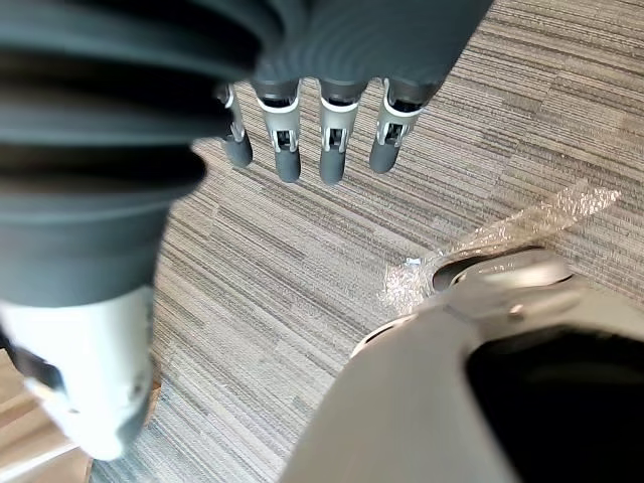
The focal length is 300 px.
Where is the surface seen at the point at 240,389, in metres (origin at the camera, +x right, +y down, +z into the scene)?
(-0.192, 0.359, 0.798)

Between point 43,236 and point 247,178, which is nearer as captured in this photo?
point 43,236

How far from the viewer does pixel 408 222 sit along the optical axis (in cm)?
60.0

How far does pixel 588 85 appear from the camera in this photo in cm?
49.2

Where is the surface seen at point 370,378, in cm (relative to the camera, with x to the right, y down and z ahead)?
(3.1, 6.9, 16.7)

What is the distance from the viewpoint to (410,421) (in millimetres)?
136

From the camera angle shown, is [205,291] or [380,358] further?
[205,291]

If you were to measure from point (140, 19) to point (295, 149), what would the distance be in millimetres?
119

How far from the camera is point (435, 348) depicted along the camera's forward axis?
189mm

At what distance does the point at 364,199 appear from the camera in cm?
63.1

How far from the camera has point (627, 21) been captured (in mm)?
464

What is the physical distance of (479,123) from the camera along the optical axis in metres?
0.551

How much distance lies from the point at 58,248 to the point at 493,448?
17.0cm

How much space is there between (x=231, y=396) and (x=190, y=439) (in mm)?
231

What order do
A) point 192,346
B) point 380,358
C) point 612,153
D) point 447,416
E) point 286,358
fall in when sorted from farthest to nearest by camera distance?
1. point 192,346
2. point 286,358
3. point 612,153
4. point 380,358
5. point 447,416

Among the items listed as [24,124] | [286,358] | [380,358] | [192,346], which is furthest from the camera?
[192,346]

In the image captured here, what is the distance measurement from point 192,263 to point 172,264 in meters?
0.082

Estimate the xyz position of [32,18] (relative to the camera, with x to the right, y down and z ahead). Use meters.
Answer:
(-0.039, -0.032, 0.040)

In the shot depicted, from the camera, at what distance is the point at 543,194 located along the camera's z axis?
0.521 meters

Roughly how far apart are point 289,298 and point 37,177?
2.227 ft

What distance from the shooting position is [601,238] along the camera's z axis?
0.496 meters

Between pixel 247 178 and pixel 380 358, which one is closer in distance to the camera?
pixel 380 358

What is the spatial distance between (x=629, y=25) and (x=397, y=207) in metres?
0.463
